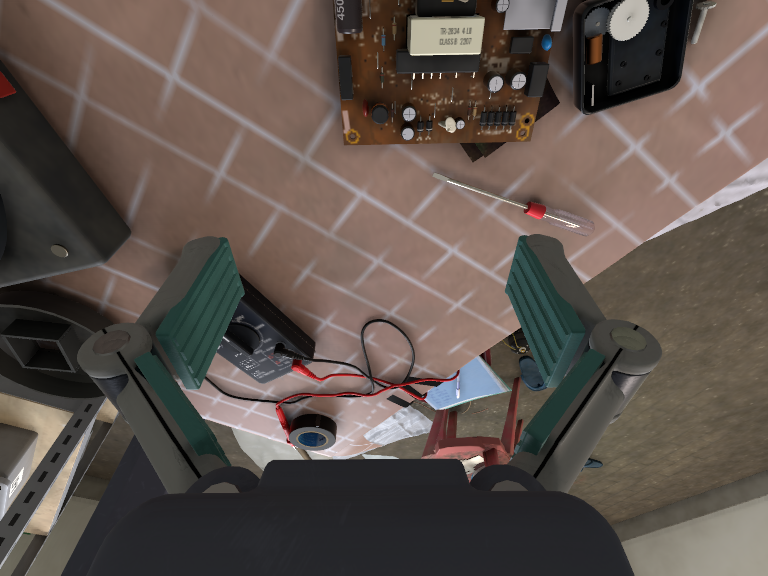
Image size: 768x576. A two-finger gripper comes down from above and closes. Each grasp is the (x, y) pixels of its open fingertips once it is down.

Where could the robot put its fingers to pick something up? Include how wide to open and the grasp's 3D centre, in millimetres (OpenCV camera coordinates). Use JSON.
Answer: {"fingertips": [[295, 412], [344, 434]], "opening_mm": 75, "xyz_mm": [-79, 169, 478]}

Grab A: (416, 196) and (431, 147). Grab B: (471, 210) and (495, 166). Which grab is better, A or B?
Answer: B

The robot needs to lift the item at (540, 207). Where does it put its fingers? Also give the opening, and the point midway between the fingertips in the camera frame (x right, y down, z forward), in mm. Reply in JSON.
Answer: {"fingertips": [[478, 205], [496, 175]], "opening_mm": 26, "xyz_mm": [76, -71, 282]}

